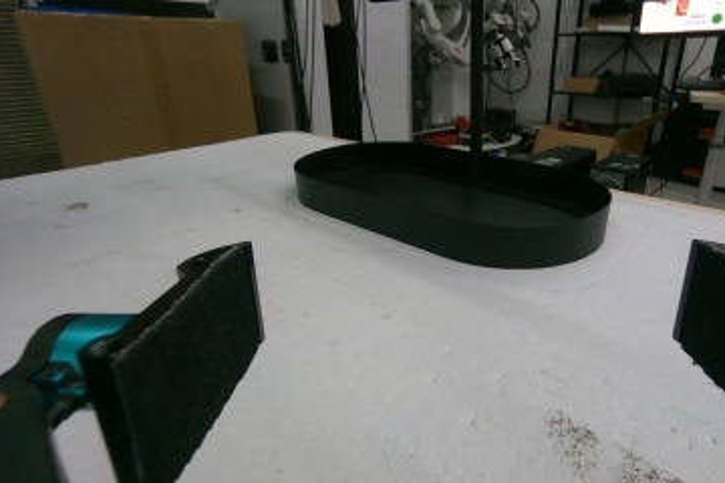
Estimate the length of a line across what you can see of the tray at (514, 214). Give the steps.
Real size ≈ 24.8 cm
Opposite edges: (296, 178), (604, 231)
Size in the image = √((604 − 296)² + (231 − 178)²) = 313 px
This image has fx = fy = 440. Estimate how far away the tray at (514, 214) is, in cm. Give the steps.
Depth = focal length × real size ÷ size in the image = 440 × 24.8 ÷ 313 = 34.9 cm
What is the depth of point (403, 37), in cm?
193.8
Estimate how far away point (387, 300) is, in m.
0.245
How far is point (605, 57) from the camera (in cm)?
249.8
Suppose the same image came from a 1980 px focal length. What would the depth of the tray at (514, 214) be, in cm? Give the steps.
Depth = focal length × real size ÷ size in the image = 1980 × 24.8 ÷ 313 = 156.9 cm
